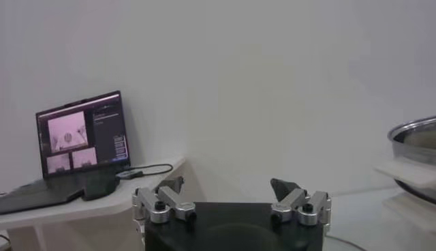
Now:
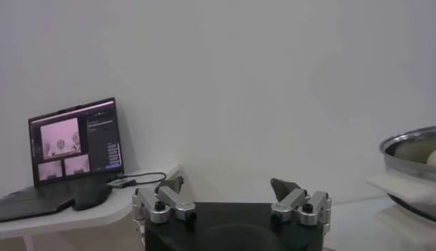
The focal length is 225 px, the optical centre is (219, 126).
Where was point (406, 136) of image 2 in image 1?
[415, 125]
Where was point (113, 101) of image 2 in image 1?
[118, 94]
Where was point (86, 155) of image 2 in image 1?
[93, 148]
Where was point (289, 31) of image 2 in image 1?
[294, 19]
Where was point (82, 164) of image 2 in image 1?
[89, 157]
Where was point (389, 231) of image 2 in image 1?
[396, 220]
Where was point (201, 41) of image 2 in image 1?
[205, 32]
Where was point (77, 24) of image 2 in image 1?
[81, 17]
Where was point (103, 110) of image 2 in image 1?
[108, 103]
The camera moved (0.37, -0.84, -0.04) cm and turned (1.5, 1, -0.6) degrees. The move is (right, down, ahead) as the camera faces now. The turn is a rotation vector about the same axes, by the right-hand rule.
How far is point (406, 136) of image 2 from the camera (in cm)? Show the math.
Match in image 1: (415, 125)
Lens distortion: small
Without the rotation = (415, 125) rotated by (-1.5, -1, 0.6) degrees = (408, 133)
Shift in y = 133 - 136 = -3 px, too small to triangulate
Depth: about 42.3 cm
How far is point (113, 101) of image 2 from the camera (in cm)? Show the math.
Match in image 1: (118, 94)
Lens distortion: small
Without the rotation = (118, 94) rotated by (-1.5, -1, 0.6) degrees = (114, 99)
Shift in y = 99 - 101 = -2 px, too small to triangulate
Depth: about 74.9 cm
